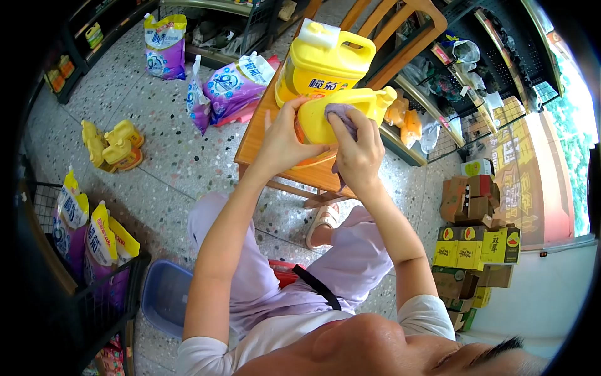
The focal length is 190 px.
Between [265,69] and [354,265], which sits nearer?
[354,265]

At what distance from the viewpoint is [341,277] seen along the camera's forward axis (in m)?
0.51

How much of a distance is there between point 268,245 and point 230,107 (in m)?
0.63

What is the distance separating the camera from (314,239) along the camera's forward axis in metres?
0.84

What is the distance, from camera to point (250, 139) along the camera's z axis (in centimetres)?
45.4

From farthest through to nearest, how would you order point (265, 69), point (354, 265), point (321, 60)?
1. point (265, 69)
2. point (354, 265)
3. point (321, 60)

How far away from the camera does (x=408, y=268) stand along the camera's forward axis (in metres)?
0.31

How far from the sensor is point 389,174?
114.0 centimetres

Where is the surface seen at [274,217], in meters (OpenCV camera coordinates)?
(-0.157, 0.123, 0.866)

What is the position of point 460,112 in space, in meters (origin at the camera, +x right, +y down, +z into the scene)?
(0.969, -0.506, 0.873)

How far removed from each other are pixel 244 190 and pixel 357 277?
1.302 feet

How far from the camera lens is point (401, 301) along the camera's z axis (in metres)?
0.27

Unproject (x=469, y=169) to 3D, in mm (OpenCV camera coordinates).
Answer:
(1743, -233, 1546)

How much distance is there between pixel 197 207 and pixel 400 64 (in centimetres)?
65.9

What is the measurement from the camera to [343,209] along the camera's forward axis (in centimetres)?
97.9

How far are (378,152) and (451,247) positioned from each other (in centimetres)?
144.5

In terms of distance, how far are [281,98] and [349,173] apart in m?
0.30

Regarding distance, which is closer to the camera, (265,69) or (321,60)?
(321,60)

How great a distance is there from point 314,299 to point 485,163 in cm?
211.8

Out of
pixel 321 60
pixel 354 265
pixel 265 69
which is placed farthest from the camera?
pixel 265 69

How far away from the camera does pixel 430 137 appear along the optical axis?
107.1cm

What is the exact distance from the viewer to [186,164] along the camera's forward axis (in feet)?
2.44
